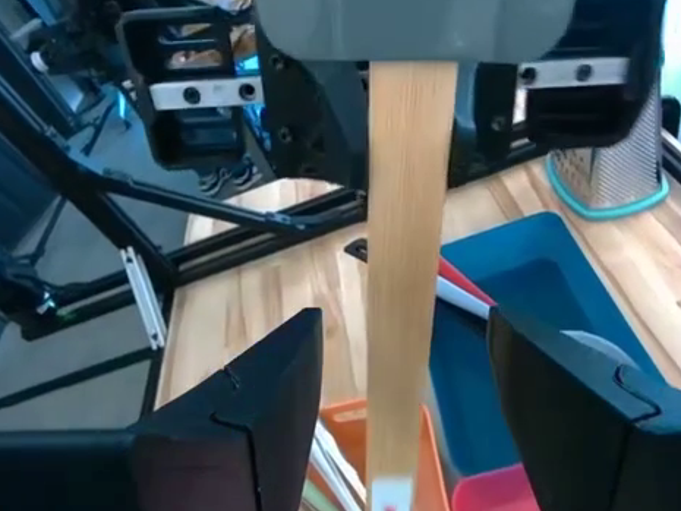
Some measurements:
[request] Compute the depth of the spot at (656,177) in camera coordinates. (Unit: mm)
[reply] 540
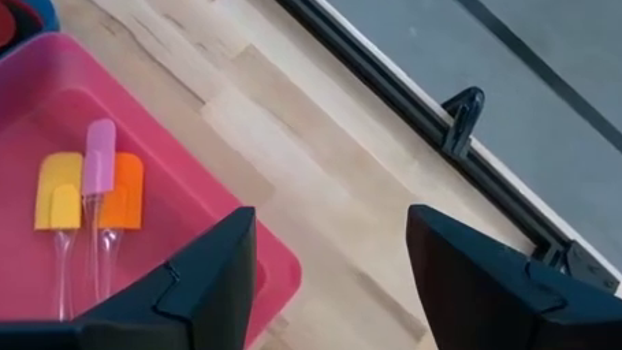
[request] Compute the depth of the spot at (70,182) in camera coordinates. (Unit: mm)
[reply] 337
